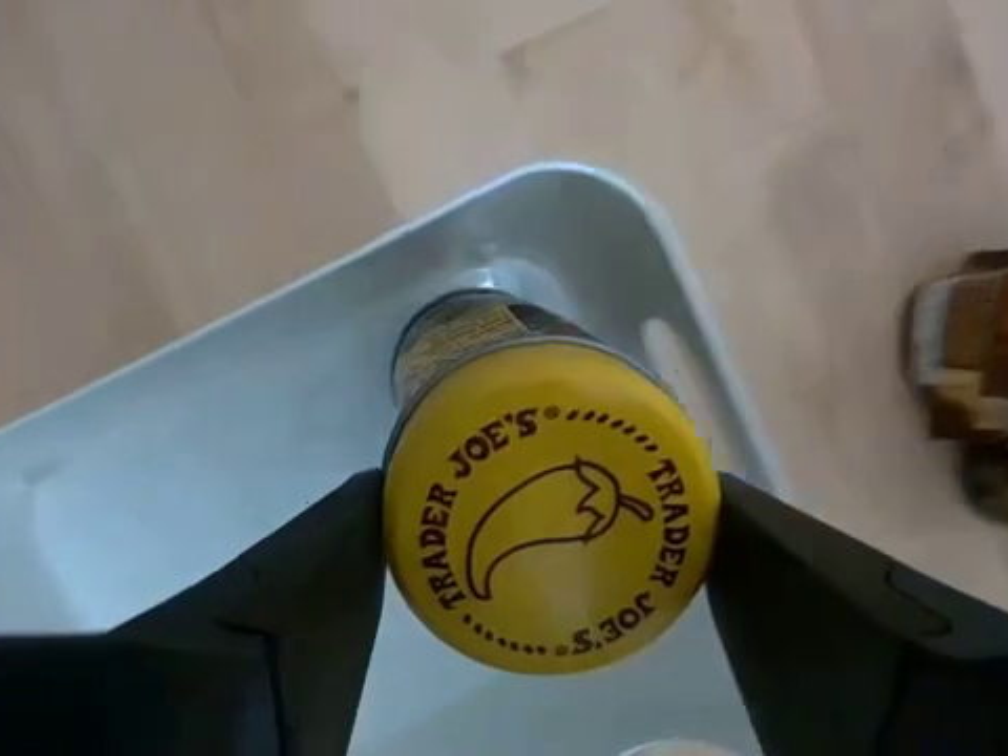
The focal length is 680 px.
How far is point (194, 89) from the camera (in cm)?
19.7
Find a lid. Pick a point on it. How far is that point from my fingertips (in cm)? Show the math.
Where the fingertips would meet: pixel (547, 499), depth ≈ 10.9 cm
Lid: pixel (553, 486), depth ≈ 9.0 cm
Ahead = object depth − fingertip depth = 9.0 − 10.9 = -1.9 cm
Right of the fingertips ≈ -0.1 cm
Down from the fingertips ≈ -0.5 cm
Straight-line distance = √(ahead² + right² + down²) = √((-1.9)² + (-0.1)² + (-0.5)²) = 2.0 cm
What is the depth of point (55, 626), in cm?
19.9
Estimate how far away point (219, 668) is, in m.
0.050
